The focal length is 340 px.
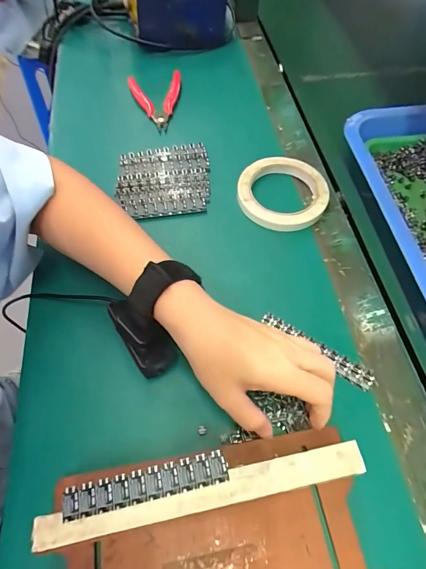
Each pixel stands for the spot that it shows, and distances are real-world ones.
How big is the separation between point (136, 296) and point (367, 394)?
213mm

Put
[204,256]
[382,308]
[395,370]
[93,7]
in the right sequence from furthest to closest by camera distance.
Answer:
[93,7] → [204,256] → [382,308] → [395,370]

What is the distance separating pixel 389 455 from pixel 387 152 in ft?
1.145

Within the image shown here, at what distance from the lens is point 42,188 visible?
264 millimetres

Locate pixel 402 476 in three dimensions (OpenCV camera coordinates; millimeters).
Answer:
(147, 149, 267)

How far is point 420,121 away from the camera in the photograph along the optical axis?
0.450 m

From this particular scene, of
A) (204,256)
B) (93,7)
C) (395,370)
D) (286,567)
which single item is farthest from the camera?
(93,7)

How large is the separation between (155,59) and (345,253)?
45.6 cm

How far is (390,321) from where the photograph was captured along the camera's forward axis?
0.332m

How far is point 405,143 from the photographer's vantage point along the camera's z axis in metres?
0.434

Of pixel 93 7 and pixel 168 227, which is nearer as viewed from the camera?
pixel 168 227

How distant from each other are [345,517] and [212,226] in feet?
1.029

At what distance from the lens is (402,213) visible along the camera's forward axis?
371 millimetres

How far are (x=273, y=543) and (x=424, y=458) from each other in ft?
0.448

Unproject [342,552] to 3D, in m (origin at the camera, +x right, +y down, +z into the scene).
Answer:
(0.090, 0.185, 0.238)

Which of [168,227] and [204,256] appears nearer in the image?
[168,227]

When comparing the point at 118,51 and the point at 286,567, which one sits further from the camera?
the point at 118,51

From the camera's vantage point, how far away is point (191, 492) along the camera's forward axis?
228 millimetres

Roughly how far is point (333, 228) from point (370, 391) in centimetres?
17.9

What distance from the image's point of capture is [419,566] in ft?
0.785

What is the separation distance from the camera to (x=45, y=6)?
0.897m

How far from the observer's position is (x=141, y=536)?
24.3cm

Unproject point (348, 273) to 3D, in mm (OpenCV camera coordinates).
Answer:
(141, -12, 360)
